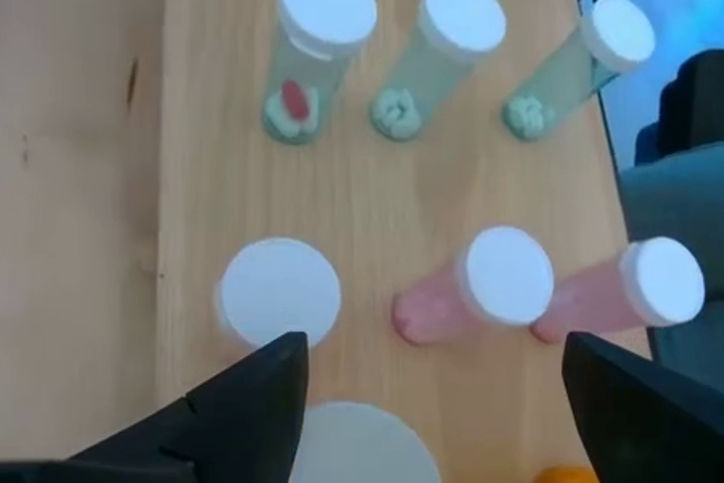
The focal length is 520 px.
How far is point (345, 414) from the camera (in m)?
0.110
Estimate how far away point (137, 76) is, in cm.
22.8
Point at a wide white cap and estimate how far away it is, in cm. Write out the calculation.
Pixel: (279, 290)
Opposite edges: (216, 293), (340, 293)
Apparent size = 340 - 216 = 124 px
Real size ~ 2.7 cm
Distance = focal length * real size / apparent size = 520 * 2.7 / 124 = 11.3 cm
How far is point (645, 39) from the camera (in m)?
0.180
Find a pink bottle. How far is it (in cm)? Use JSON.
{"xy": [641, 288], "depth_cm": 15.1}
